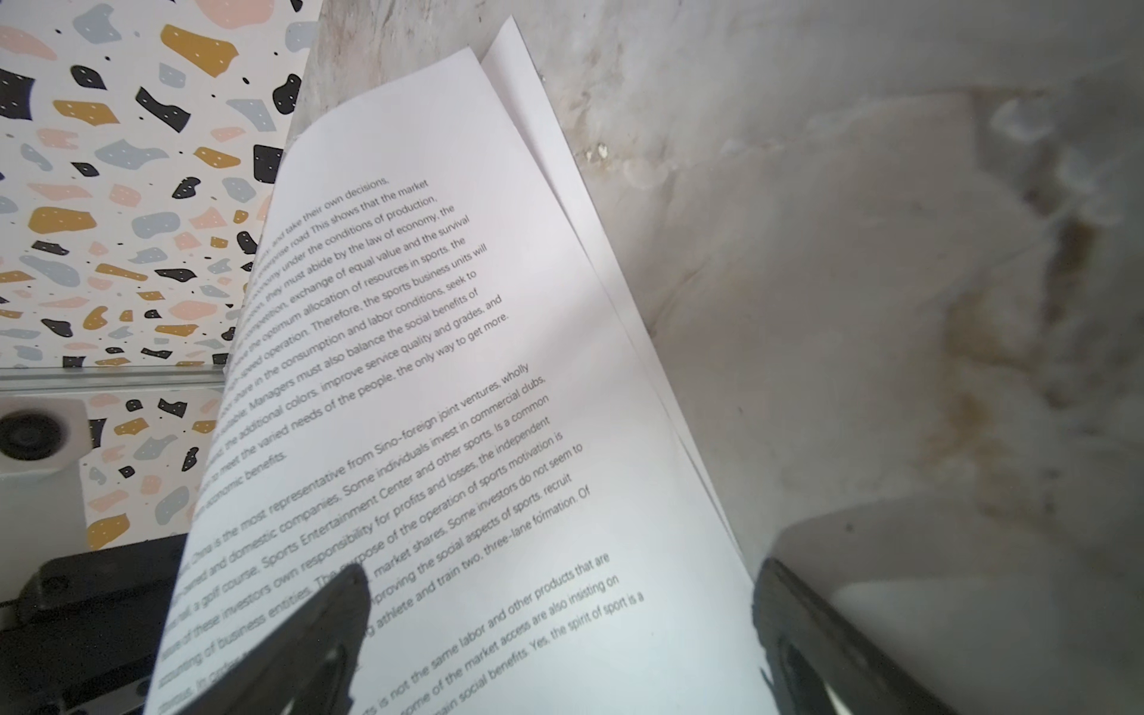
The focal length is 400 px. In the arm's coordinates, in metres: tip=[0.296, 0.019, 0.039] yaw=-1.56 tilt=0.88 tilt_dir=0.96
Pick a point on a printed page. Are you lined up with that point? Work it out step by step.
Printed page: at (447, 440)
Spot straight below the gripper: (622, 545)
Gap right in the picture ≈ -0.054 m
Gap up in the picture ≈ 0.024 m
Picture right, in the arm's axes = (cos(yaw), sin(yaw)) = (cos(-1.56), sin(-1.56)) = (0.011, -1.000)
Picture up, in the arm's axes = (-sin(yaw), cos(yaw)) = (1.000, 0.011)
Move = gap right × picture right + gap up × picture up = -0.054 × (0.011, -1.000) + 0.024 × (1.000, 0.011) = (0.023, 0.054) m
New position = tip + move = (0.296, 0.019) + (0.023, 0.054) = (0.319, 0.073) m
Distance to move = √(0.023² + 0.054²) = 0.059 m
Lined up (within 0.02 m)? 0.059 ≥ 0.02, so no
